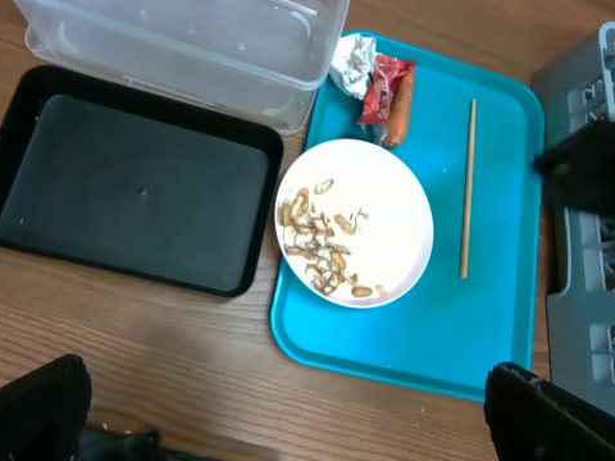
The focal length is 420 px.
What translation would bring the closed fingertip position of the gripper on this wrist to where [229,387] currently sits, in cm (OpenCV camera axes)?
(-7.3, 12.3, 31.8)

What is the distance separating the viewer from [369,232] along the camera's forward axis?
46.7 cm

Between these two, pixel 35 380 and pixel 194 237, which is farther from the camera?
pixel 194 237

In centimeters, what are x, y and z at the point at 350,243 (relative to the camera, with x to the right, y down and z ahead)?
(4.6, 1.5, 45.6)

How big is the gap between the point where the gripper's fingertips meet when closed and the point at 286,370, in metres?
0.352

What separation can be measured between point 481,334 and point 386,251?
0.151 m

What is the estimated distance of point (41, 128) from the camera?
0.425 m

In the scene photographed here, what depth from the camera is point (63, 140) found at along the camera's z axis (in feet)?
1.402

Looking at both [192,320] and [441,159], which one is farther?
[441,159]

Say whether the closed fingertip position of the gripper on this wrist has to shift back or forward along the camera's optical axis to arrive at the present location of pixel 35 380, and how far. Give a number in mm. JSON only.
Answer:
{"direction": "back", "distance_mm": 20}

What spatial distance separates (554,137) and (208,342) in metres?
0.499

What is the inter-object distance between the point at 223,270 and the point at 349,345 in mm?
156

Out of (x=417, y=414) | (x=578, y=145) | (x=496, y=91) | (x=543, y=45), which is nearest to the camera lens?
(x=578, y=145)

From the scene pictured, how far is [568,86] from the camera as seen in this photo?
546 mm

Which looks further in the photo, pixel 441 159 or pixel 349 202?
pixel 441 159

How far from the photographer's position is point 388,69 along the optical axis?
0.503 meters

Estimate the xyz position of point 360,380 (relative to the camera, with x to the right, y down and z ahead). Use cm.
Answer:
(5.6, 16.0, 44.4)

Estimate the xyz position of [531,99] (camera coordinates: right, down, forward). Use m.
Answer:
(0.299, -0.176, 0.567)

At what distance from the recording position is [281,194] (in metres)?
0.438

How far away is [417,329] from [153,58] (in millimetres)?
405

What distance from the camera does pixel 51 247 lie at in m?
0.402

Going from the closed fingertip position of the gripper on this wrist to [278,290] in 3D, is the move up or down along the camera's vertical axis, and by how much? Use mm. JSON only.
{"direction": "down", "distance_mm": 28}

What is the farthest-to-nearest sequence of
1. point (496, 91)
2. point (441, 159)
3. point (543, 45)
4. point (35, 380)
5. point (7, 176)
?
point (543, 45), point (496, 91), point (441, 159), point (7, 176), point (35, 380)

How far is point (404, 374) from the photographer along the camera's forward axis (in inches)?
17.93

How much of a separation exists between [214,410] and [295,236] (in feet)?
0.629

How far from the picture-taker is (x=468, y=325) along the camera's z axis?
486mm

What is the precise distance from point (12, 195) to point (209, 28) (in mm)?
289
